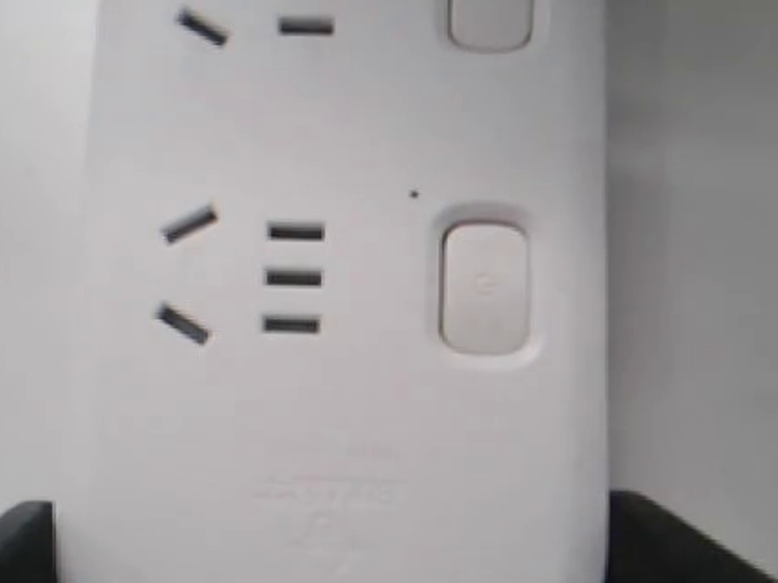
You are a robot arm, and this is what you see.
the switch seen at (484, 255) physical width - 1 cm.
viewer distance to the power strip - 11 cm.
the switch seen at (484, 255) distance to camera - 11 cm.
